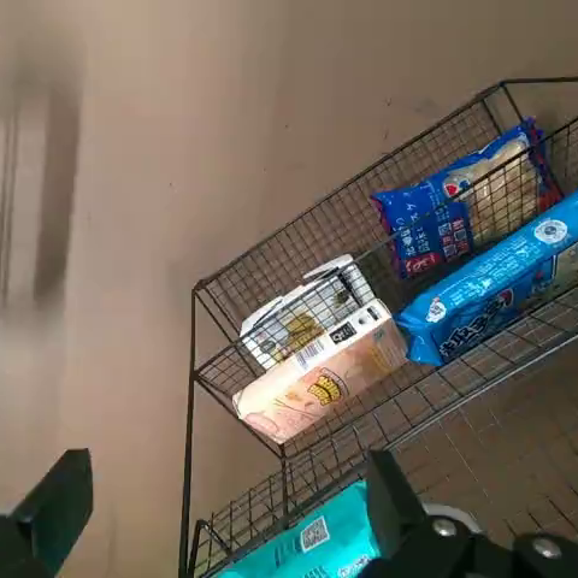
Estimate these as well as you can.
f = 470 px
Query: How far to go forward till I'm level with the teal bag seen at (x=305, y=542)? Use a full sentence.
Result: In the pointing direction, the distance still to close between the jaws and the teal bag is 67 mm.
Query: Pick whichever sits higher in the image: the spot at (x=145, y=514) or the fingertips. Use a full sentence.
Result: The fingertips are higher in the image.
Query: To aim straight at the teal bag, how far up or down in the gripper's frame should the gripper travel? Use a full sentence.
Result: The TCP, moving up or down in the tool frame to center on the teal bag, needs to go 79 mm down.
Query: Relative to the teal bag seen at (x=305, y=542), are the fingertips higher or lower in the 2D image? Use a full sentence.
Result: The fingertips are higher in the 2D image.
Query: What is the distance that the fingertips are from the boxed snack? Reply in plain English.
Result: Straight-line range from the fingertips to the boxed snack: 244 mm.
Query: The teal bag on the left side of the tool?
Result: Nope
